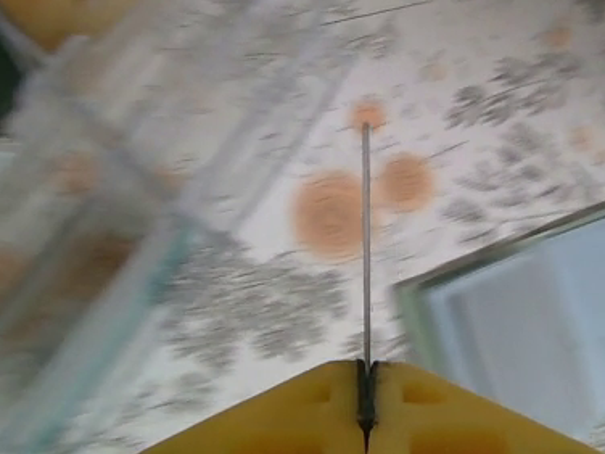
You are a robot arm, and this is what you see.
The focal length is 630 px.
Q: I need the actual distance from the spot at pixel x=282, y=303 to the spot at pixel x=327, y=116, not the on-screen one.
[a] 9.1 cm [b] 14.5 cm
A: a
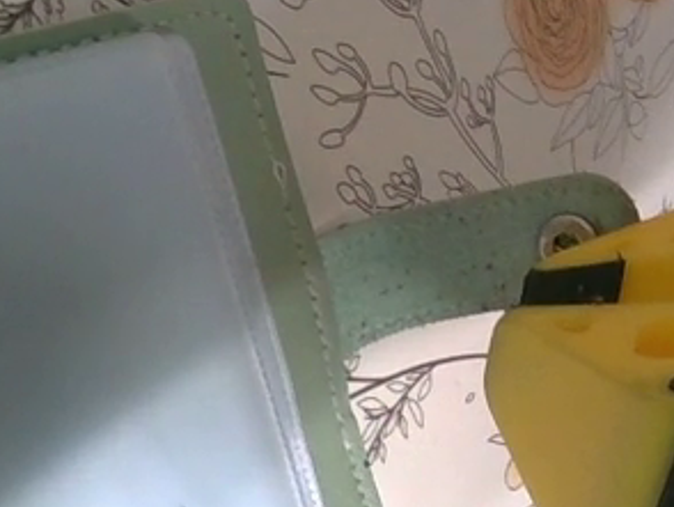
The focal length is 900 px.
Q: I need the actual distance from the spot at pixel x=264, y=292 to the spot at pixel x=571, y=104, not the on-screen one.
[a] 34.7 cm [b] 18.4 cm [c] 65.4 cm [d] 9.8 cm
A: d
